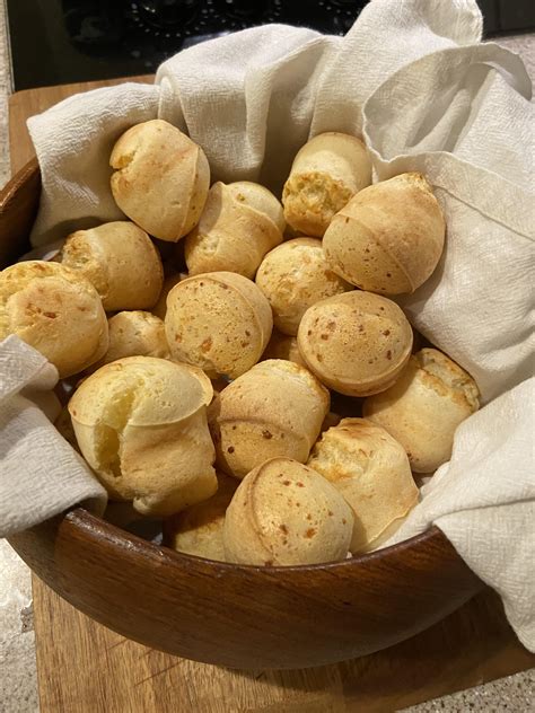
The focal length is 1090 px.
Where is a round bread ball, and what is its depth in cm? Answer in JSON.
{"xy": [146, 433], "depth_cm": 38.8}
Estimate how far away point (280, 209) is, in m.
0.476
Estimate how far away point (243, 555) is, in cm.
37.4
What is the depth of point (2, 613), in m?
0.492
